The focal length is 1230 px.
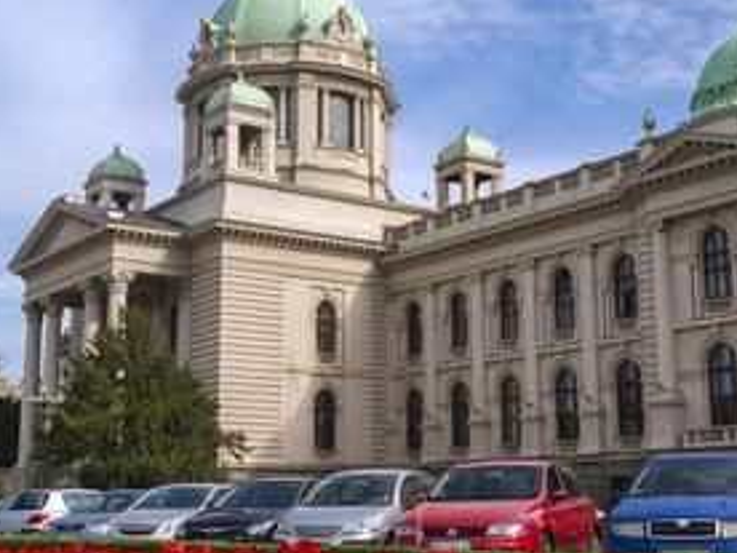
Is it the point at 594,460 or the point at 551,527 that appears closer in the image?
the point at 551,527

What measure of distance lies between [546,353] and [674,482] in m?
30.6

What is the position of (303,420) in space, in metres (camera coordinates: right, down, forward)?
(-2.72, 5.97, 51.18)

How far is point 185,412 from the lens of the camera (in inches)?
1669

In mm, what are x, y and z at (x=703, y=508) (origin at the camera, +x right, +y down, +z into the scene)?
(3923, 2719, 14543)

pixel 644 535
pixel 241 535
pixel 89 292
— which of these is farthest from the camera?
pixel 89 292

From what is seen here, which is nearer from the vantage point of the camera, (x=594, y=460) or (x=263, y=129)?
(x=594, y=460)

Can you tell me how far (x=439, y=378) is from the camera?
2017 inches

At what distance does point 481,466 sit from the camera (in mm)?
17356

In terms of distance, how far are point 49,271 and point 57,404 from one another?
1537 centimetres

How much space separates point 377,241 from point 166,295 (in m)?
9.63

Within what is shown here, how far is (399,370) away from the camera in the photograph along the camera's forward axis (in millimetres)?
53700

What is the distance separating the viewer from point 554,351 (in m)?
45.6

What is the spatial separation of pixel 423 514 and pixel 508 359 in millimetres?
31593

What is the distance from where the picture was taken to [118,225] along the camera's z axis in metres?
50.7

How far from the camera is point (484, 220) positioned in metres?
49.9

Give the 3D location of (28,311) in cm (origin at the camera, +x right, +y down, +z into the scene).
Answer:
(-1623, 165, 5855)

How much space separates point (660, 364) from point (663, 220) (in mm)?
4734

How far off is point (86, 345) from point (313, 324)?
31.2 feet

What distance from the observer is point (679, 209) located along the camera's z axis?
3995 centimetres

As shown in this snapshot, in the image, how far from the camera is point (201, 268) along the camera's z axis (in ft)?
170

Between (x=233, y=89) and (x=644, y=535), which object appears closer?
(x=644, y=535)

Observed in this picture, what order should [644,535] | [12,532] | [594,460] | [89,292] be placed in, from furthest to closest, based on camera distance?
[89,292]
[594,460]
[12,532]
[644,535]
